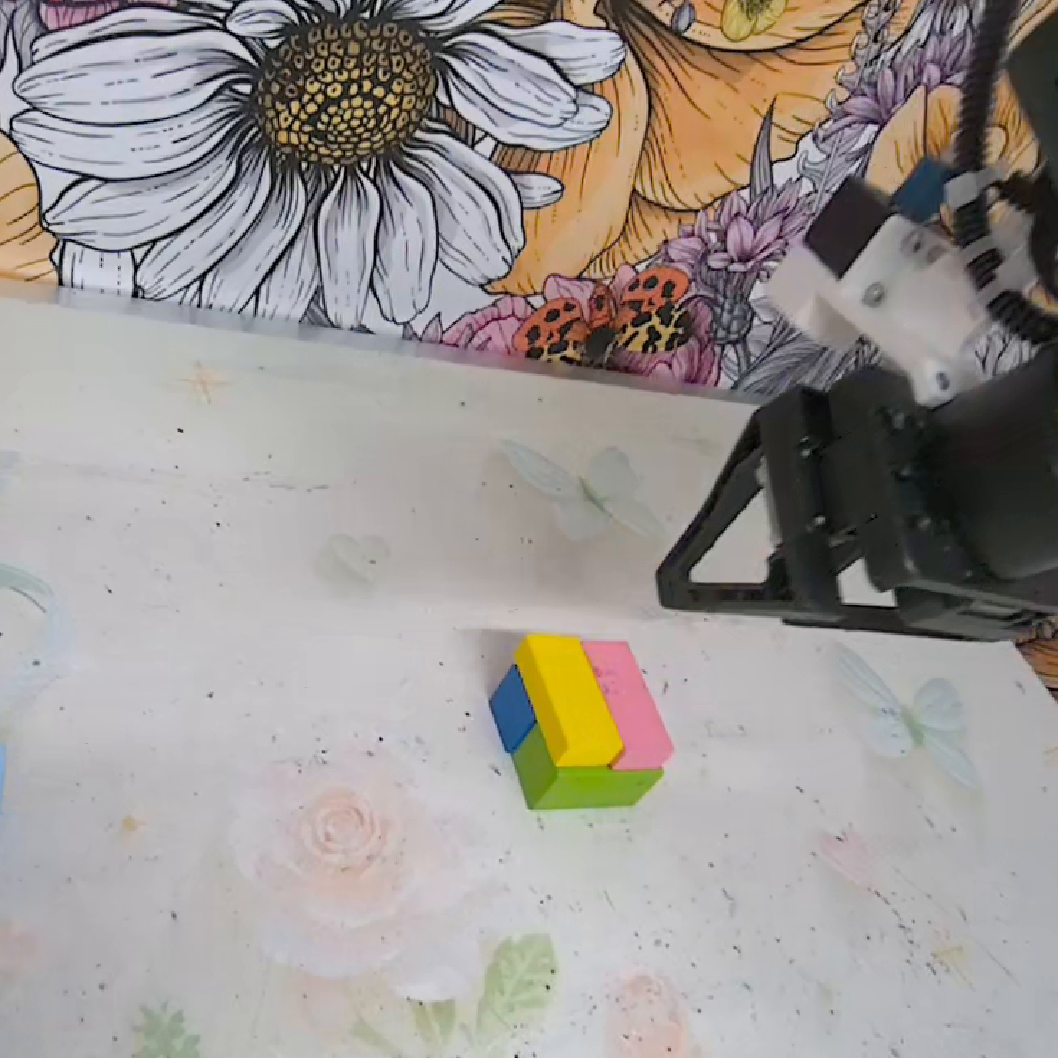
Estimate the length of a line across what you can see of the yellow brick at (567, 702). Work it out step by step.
Actual size ≈ 6.5 cm
Edges: (539, 635), (594, 766)
Size in the image = sqrt((594 - 539)^2 + (766 - 635)^2) = 142 px
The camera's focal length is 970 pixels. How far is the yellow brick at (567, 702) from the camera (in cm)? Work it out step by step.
Depth = focal length * actual size / size in the image = 970 * 6.5 / 142 = 44.4 cm
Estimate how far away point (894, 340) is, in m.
0.322
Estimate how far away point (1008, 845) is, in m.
0.573
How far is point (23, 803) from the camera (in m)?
0.366
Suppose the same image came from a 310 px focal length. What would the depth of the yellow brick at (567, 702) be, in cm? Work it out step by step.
Depth = focal length * actual size / size in the image = 310 * 6.5 / 142 = 14.2 cm
